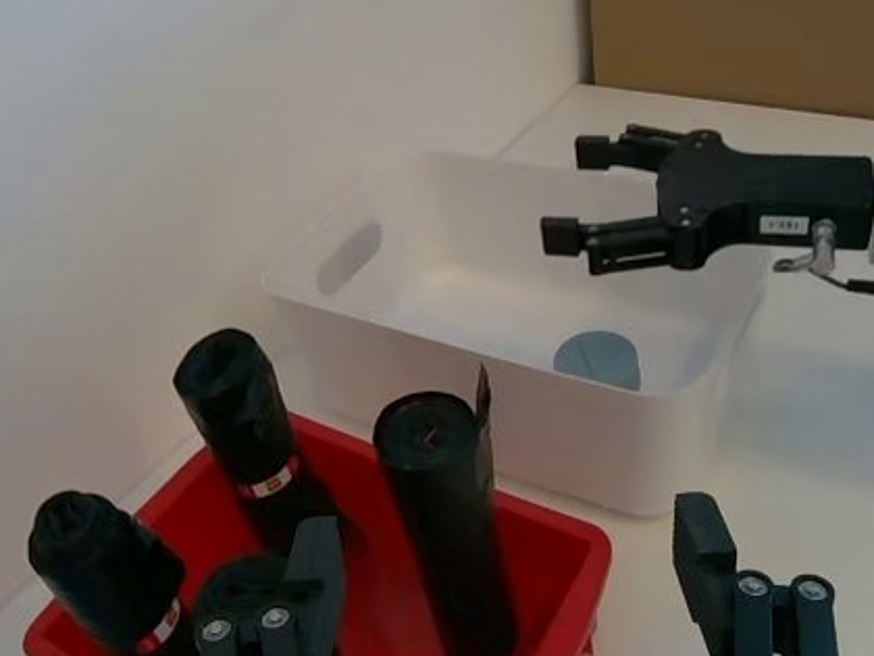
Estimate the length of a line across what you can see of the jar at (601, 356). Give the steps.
Real size ≈ 4.8 cm
Opposite edges: (560, 346), (639, 365)
Apparent size = √((639 − 560)² + (365 − 346)²) = 81 px
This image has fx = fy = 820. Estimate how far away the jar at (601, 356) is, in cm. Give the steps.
Depth = focal length × real size / apparent size = 820 × 4.8 / 81 = 48.6 cm
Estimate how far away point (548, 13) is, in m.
0.90
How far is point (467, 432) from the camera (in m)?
0.33
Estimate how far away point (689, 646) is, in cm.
41.8
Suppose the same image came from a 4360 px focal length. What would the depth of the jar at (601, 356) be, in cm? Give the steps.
Depth = focal length × real size / apparent size = 4360 × 4.8 / 81 = 258.4 cm
